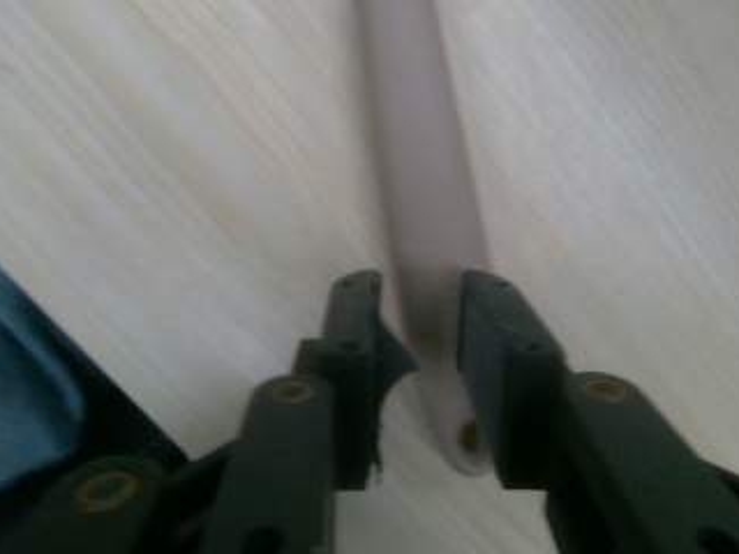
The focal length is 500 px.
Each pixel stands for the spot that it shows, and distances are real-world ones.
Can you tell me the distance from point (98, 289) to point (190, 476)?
0.302ft

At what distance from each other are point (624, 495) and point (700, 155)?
107mm

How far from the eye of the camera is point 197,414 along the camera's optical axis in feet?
0.472

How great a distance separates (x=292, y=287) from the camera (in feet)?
0.440

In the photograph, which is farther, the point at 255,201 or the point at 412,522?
the point at 412,522

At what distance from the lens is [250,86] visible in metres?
0.123

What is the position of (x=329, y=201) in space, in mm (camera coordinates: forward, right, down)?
(130, -10, -19)

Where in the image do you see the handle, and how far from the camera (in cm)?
(428, 208), 12.3 cm

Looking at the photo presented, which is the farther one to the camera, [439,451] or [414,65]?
[439,451]

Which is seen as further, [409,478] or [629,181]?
[409,478]

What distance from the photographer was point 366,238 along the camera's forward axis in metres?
0.132

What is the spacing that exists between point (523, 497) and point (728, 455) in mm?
60

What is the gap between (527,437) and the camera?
75 mm

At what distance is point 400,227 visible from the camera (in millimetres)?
125

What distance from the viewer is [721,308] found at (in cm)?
13.4

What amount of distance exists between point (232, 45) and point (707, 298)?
0.457ft

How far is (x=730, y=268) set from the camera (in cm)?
13.1

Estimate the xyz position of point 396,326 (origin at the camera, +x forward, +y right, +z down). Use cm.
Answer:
(12.0, 0.6, 1.2)
